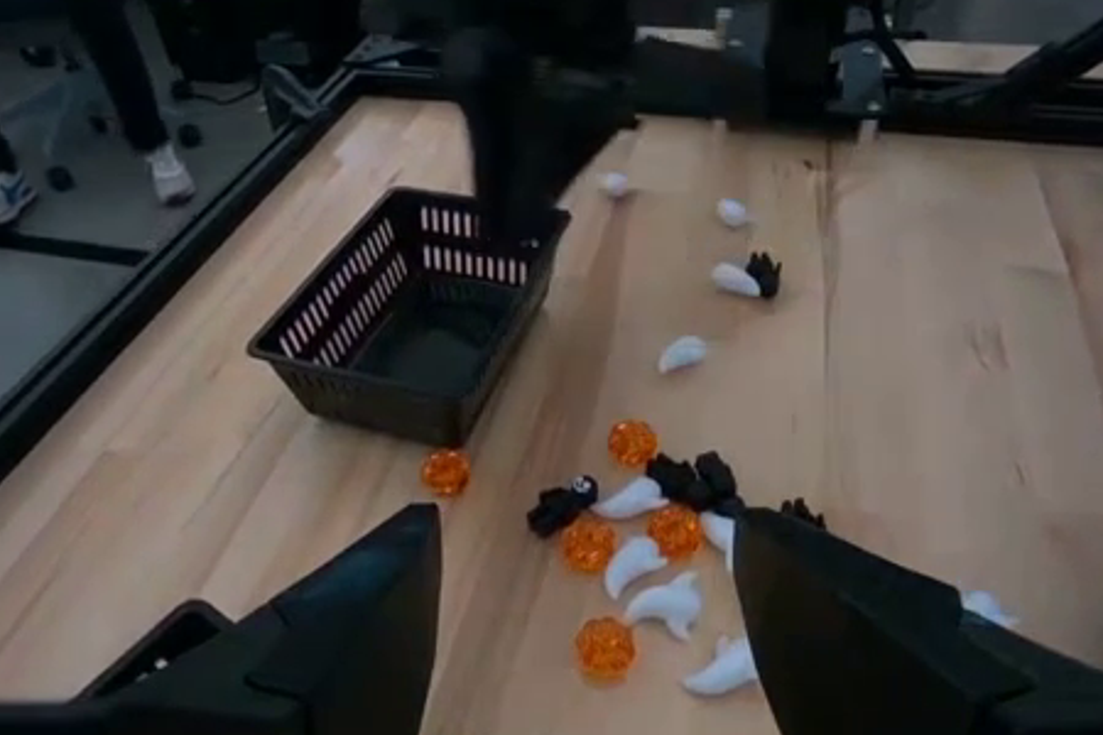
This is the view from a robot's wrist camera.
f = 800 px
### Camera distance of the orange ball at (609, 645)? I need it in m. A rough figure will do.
0.31 metres, roughly.

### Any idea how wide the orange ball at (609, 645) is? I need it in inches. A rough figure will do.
I'd estimate 1 inch.

